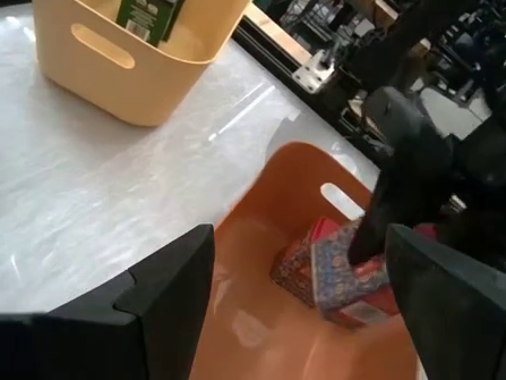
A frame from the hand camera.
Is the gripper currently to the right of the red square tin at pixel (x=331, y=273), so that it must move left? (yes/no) No
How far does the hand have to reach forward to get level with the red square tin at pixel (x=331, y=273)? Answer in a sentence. Moving straight along its axis, the tool tip reaches the level of the red square tin at pixel (x=331, y=273) after 12.2 cm.
